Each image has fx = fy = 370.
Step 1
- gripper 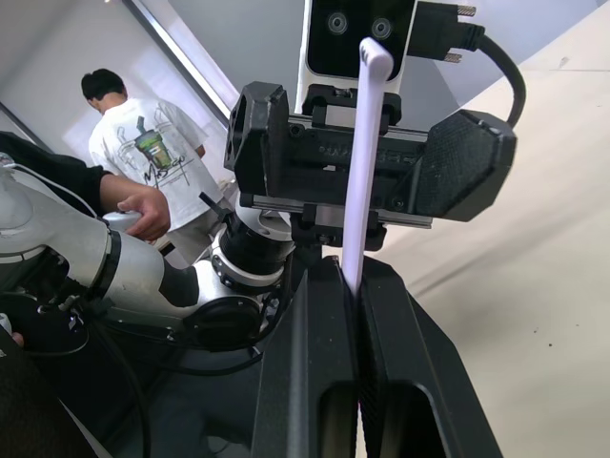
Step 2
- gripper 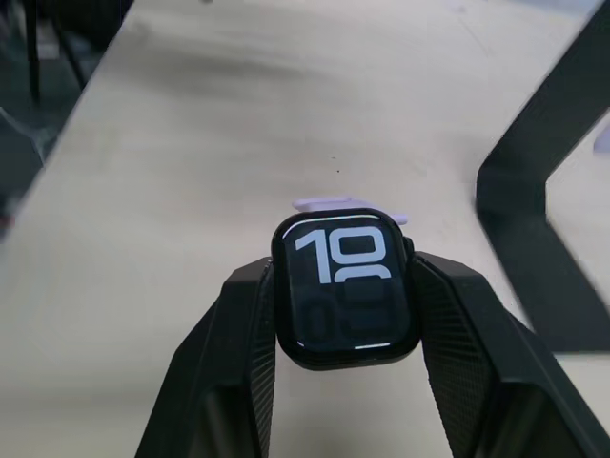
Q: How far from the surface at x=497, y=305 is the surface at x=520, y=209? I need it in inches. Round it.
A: 8
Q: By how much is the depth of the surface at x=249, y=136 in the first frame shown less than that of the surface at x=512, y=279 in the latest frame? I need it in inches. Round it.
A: 4
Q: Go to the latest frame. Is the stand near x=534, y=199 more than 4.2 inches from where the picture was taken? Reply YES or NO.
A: YES
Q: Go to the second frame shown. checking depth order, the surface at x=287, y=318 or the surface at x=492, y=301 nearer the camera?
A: surface at x=492, y=301
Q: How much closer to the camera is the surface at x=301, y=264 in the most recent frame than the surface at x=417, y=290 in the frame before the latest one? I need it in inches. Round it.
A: 10
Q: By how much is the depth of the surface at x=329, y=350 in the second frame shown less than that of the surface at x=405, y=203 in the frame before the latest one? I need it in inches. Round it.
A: 2
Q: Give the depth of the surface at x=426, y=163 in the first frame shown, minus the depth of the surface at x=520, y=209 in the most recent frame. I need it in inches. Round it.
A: -5
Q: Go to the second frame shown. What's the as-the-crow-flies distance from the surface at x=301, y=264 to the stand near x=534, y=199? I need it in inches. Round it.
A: 9
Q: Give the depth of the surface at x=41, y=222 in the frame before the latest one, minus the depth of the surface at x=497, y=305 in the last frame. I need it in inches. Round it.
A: 7
